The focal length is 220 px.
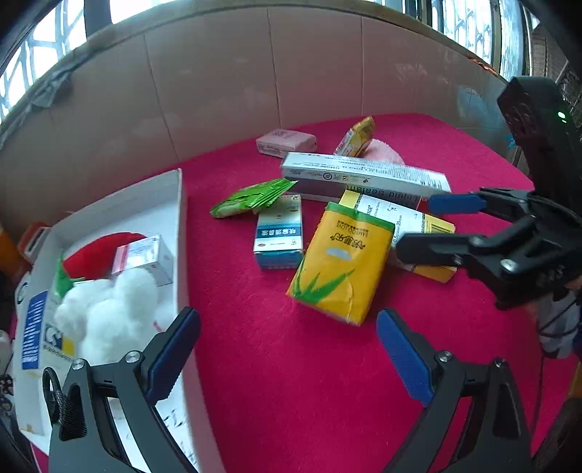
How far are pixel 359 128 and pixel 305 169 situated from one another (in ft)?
0.222

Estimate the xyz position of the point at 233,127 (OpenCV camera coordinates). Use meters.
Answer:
(-0.092, -0.199, 0.335)

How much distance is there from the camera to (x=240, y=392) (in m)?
0.118

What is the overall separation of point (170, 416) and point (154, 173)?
35.6 centimetres

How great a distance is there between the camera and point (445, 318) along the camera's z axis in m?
0.134

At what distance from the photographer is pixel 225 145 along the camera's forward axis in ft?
1.148

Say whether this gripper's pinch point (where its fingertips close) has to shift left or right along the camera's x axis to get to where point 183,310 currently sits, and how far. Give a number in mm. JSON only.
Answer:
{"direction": "left", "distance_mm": 51}

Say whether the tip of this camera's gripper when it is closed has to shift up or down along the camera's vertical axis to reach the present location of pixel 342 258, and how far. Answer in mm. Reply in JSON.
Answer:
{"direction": "up", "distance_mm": 26}

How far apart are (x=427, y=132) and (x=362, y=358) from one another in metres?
0.458

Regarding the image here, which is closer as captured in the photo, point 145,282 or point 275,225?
point 145,282

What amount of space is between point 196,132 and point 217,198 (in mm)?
160

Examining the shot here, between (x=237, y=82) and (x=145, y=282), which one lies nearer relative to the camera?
(x=145, y=282)

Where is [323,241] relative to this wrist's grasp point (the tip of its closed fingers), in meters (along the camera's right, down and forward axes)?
(0.023, -0.037, 0.010)

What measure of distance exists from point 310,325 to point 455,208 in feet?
0.522

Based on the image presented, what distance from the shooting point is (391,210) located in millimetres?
181

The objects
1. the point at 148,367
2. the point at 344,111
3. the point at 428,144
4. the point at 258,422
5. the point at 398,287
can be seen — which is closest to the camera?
the point at 148,367

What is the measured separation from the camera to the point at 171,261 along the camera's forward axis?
0.580 feet

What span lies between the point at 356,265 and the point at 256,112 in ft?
1.066

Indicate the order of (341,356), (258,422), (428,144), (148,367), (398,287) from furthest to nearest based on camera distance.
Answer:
(428,144) → (398,287) → (341,356) → (258,422) → (148,367)

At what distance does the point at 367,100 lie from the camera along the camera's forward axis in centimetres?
38.8

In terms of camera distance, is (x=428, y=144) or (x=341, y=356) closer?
(x=341, y=356)

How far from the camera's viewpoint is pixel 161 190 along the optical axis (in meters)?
0.235

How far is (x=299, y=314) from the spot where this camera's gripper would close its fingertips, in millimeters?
27

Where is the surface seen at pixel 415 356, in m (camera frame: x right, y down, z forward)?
(0.049, 0.042, 0.068)

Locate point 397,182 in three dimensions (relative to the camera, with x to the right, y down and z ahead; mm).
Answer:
(97, -56, 178)

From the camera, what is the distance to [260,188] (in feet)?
0.630

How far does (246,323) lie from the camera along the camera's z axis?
0.493 ft
